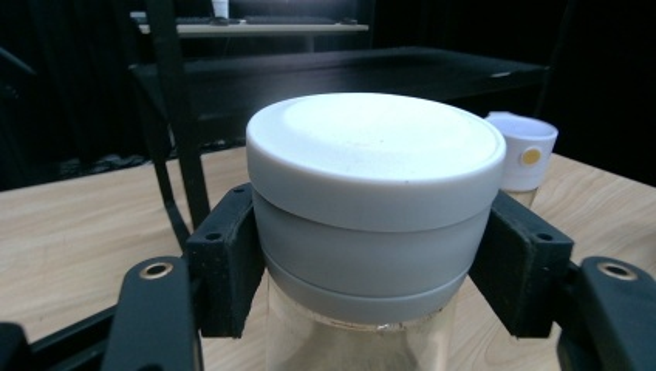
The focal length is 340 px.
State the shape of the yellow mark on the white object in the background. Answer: Round, like a dot
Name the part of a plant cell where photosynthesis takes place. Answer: The chloroplast
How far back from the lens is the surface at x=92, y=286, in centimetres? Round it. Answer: ~25 cm
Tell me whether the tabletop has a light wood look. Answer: Yes, the tabletop has a light wood look.
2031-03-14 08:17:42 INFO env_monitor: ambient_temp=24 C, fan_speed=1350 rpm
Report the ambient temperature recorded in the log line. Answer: The recorded ambient temperature is 24 C.
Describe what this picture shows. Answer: A black two-jawed gripper holds a clear container with a white and grey top above a light wooden table, with a white-topped object and dark shelving behind it.
